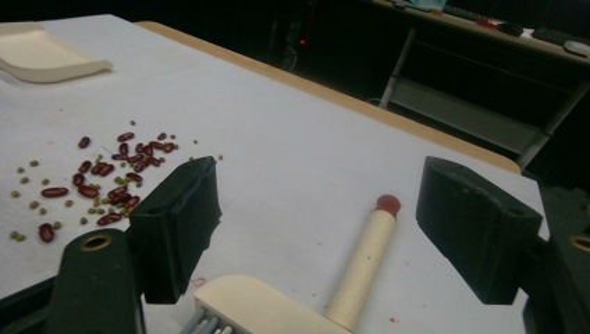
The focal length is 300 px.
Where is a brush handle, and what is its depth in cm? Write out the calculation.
Location: (349, 299)
Endpoints: (350, 264), (374, 273)
Span in pixels = √((374 - 350)² + (273 - 264)²) = 26 px
Actual span ≈ 1.9 cm
Distance = focal length · actual span / span in pixels = 300 · 1.9 / 26 = 21.9 cm
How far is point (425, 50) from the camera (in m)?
1.534
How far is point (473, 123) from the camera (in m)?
1.568
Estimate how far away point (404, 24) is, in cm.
101.4
